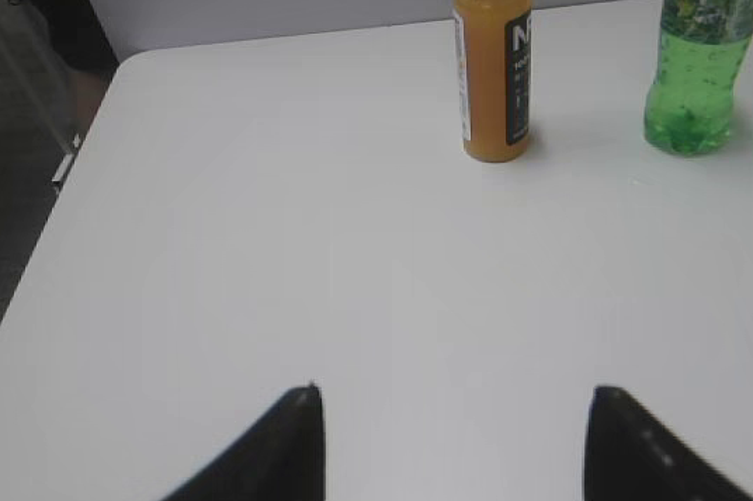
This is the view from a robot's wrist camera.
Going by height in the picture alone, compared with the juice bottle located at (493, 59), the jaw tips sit lower.
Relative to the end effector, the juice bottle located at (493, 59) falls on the right.
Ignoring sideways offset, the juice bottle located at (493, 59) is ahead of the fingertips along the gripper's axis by 33.8 cm.
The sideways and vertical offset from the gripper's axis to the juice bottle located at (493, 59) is 2.8 cm to the right and 3.7 cm up.
